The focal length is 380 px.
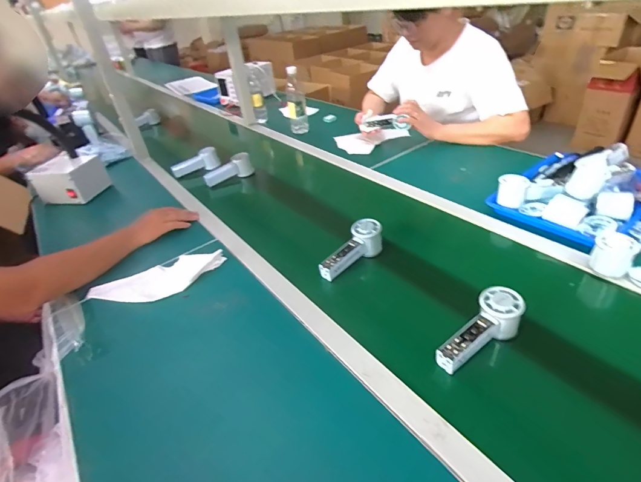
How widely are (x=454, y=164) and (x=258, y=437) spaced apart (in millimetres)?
844

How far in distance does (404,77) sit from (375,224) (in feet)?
2.623

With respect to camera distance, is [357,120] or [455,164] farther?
[357,120]

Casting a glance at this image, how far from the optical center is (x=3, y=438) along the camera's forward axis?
76.6cm

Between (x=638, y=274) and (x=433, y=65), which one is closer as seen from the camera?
(x=638, y=274)

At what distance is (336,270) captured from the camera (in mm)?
713

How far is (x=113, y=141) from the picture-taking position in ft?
4.449

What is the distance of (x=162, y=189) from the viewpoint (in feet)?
3.940

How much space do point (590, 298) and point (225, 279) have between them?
672 millimetres

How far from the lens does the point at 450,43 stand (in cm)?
117.3

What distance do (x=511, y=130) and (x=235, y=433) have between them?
106.1cm

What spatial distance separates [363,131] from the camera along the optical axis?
1.259m

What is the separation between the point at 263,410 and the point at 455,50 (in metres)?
1.145

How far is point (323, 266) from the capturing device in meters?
0.703

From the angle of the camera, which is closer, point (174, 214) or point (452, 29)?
point (174, 214)

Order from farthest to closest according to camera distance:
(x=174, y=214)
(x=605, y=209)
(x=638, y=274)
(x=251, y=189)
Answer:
(x=251, y=189), (x=174, y=214), (x=605, y=209), (x=638, y=274)

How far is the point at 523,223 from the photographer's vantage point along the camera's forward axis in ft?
2.555

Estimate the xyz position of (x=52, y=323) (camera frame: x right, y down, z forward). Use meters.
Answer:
(-0.490, 0.150, 0.690)

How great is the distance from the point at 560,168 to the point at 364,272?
529 mm

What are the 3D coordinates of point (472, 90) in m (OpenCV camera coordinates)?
(0.480, -0.474, 1.187)

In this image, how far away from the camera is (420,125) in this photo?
3.822 ft

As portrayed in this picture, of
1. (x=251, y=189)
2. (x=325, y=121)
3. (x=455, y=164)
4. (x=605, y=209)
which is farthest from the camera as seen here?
(x=325, y=121)

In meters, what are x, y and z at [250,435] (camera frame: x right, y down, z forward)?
(-0.120, 0.331, 0.642)
